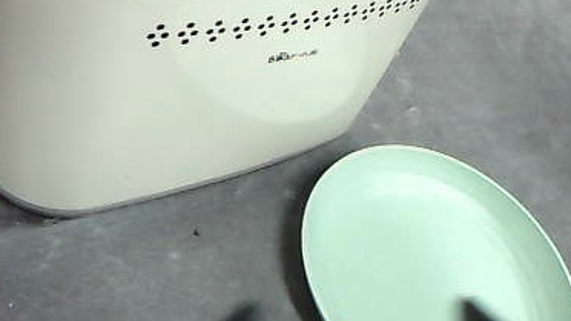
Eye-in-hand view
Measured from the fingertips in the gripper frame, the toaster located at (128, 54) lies 4 inches left, 0 inches up and 7 inches forward.
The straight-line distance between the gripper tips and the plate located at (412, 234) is 14 inches.
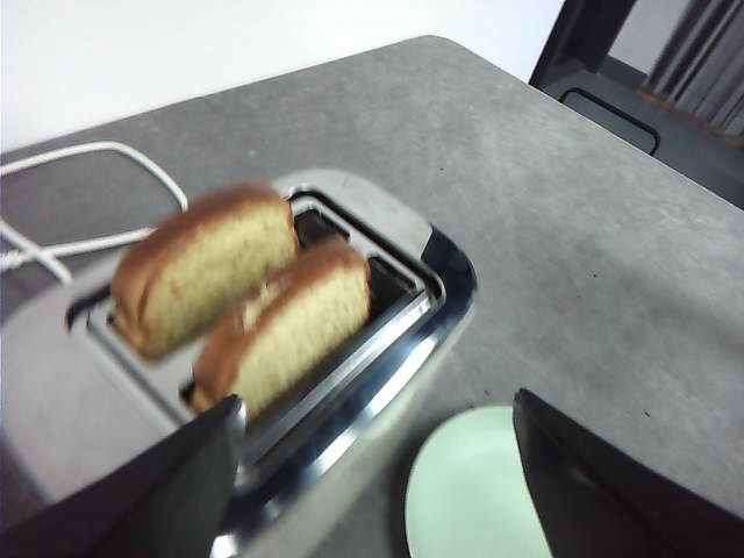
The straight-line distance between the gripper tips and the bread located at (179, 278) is 6 inches.
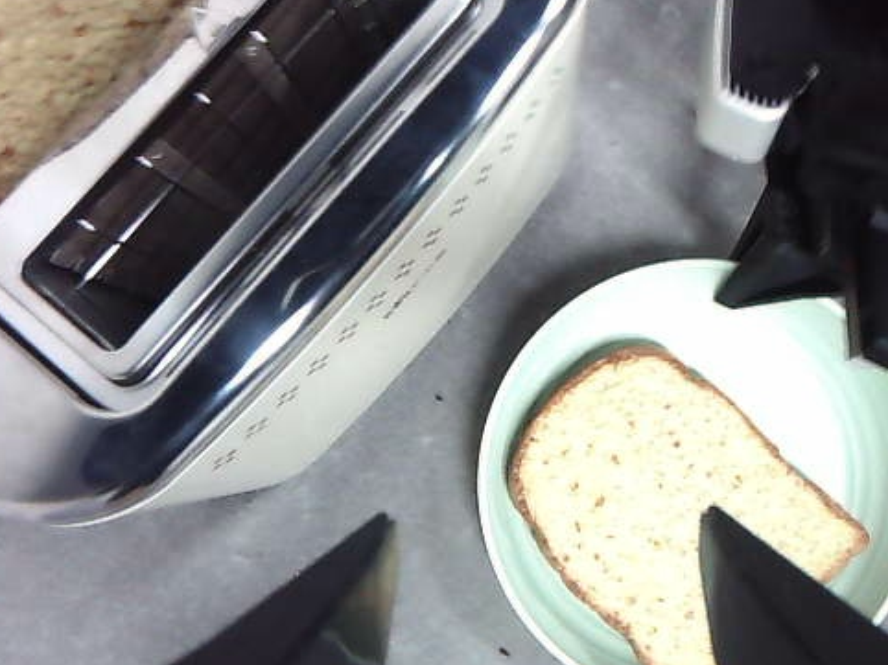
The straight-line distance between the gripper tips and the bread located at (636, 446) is 10 inches.
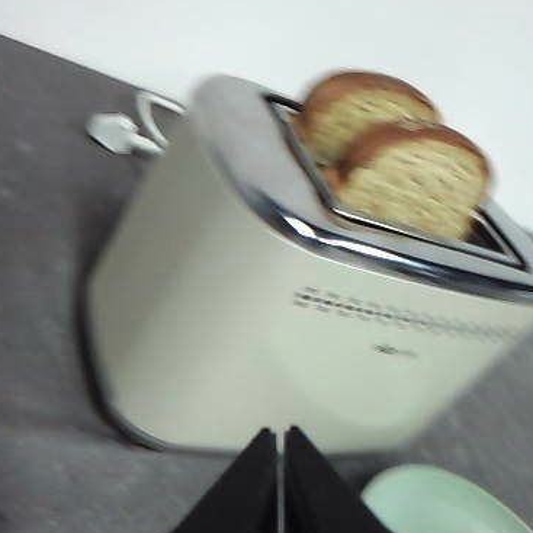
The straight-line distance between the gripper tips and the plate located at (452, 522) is 16 inches.
